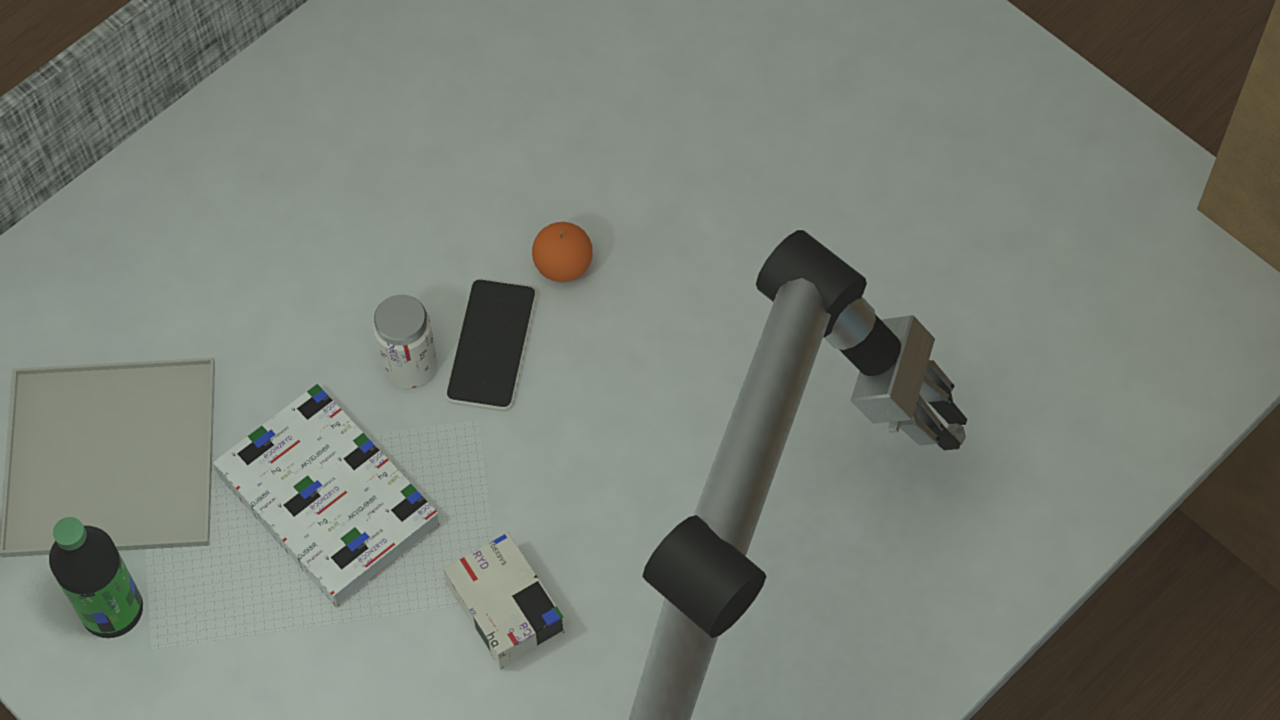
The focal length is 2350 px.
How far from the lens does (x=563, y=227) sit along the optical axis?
260.3 cm

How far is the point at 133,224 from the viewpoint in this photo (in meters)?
2.68

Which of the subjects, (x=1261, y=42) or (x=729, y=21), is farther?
(x=729, y=21)

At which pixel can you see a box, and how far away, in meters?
[504, 600], 2.412 meters

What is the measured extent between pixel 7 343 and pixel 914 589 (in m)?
1.04

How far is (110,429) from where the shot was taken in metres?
2.56

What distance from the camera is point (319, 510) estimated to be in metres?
2.47

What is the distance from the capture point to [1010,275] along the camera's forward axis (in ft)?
8.65

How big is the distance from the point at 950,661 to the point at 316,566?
66.5 centimetres

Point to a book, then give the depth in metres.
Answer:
(327, 495), 2.482 metres

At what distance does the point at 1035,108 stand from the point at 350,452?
89.8 cm

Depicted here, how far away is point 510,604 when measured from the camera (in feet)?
7.91

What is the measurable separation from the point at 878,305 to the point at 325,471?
640mm

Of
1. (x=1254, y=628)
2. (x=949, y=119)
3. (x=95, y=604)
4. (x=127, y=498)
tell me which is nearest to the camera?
(x=95, y=604)

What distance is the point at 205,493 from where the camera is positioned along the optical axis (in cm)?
251.8

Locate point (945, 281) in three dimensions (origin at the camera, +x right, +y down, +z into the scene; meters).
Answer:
(0.343, -0.088, 2.635)

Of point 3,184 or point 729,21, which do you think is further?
point 729,21

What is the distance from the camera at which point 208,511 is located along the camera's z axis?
8.199 feet

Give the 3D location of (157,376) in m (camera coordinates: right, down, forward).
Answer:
(-0.532, 0.018, 2.586)
